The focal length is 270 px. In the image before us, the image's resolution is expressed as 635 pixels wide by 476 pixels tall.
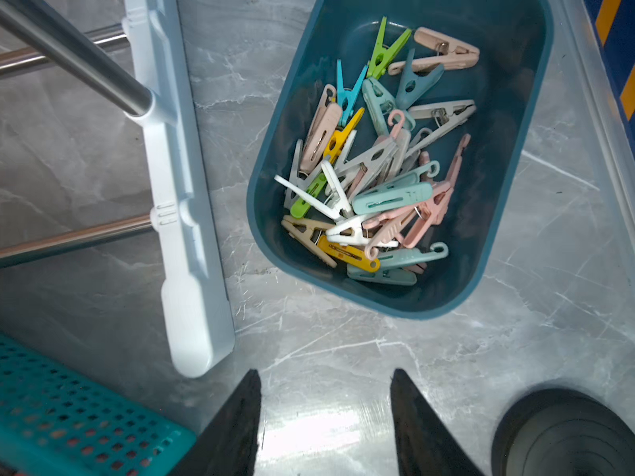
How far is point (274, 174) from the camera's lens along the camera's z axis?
8.07 inches

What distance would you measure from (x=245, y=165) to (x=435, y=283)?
7.68 inches

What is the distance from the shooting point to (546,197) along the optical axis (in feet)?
0.76

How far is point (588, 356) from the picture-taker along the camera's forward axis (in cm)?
22.3

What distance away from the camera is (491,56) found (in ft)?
0.74

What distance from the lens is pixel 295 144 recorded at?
0.23 m

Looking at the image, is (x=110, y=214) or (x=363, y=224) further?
(x=110, y=214)

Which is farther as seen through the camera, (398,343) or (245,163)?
(245,163)

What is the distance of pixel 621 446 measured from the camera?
200 millimetres

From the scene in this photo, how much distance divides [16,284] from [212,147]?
0.734 feet

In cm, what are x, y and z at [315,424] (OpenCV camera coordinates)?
(-0.1, 15.2, 23.6)

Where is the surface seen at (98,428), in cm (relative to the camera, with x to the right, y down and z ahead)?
(-15.1, 12.3, 19.2)

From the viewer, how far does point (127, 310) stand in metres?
0.26

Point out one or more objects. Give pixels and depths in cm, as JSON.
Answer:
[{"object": "clothespins", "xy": [369, 177], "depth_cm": 20.9}]

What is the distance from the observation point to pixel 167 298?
20.8 cm

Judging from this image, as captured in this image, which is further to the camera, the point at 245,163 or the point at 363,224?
the point at 245,163

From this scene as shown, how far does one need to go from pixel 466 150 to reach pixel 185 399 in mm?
323

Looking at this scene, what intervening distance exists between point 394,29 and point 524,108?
5.59 inches
